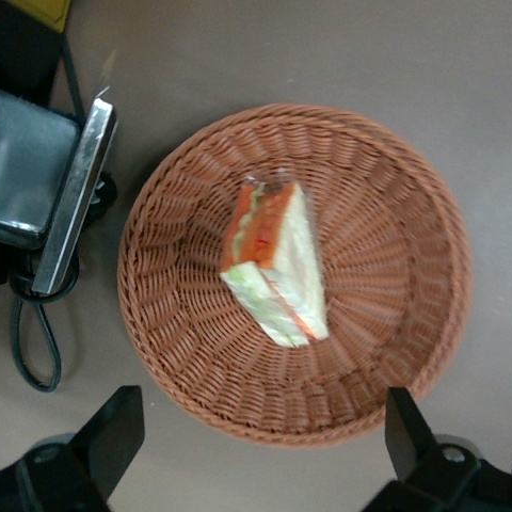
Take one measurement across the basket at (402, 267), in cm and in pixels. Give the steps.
Real span ~ 29.0 cm
Edges: (151, 372), (438, 176)
Span in the image = sqrt((438 - 151)**2 + (372 - 176)**2) = 348 px
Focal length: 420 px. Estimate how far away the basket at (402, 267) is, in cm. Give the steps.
Distance = focal length * real span / span in the image = 420 * 29.0 / 348 = 35.0 cm
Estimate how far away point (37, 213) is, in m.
0.331
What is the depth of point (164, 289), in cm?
37.3
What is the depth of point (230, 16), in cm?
35.1
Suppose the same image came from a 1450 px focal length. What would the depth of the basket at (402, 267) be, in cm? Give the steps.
Distance = focal length * real span / span in the image = 1450 * 29.0 / 348 = 120.8 cm
